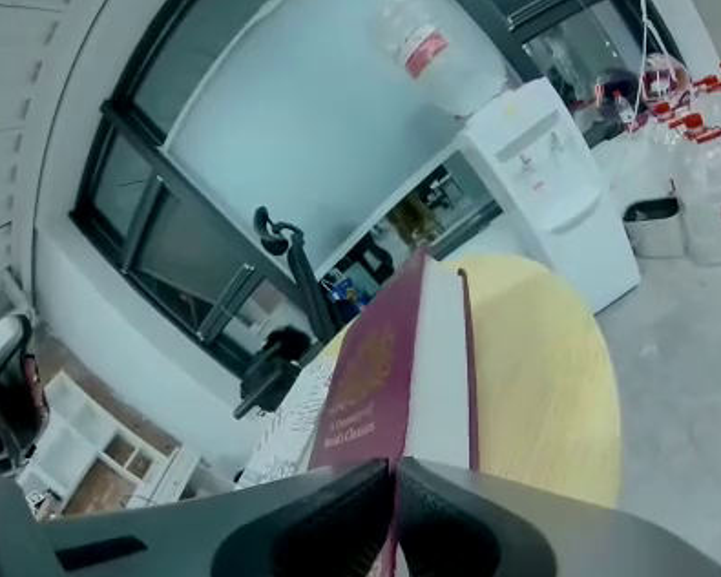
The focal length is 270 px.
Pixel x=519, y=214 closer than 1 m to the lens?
yes
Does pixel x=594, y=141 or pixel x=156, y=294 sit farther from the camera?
pixel x=156, y=294
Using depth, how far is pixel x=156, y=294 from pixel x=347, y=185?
1.58 m
